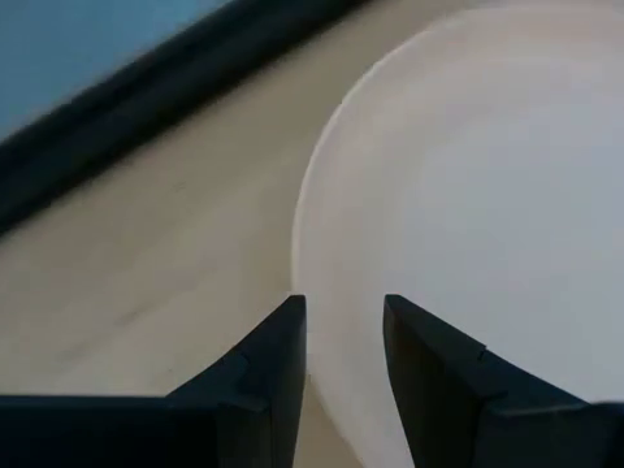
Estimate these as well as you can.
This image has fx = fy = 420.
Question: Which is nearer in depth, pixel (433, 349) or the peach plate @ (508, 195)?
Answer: pixel (433, 349)

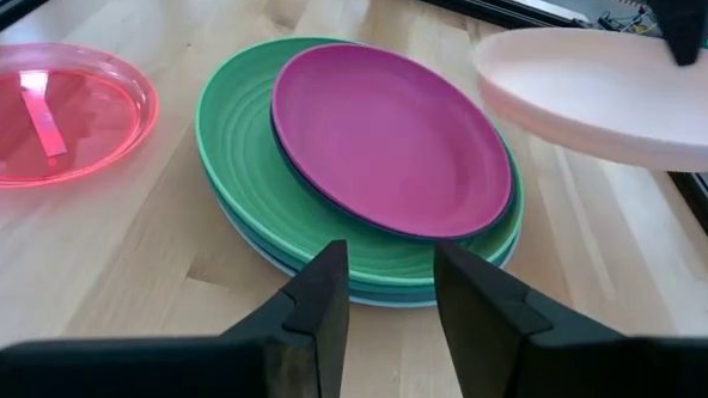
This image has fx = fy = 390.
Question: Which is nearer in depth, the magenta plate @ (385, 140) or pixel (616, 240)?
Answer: the magenta plate @ (385, 140)

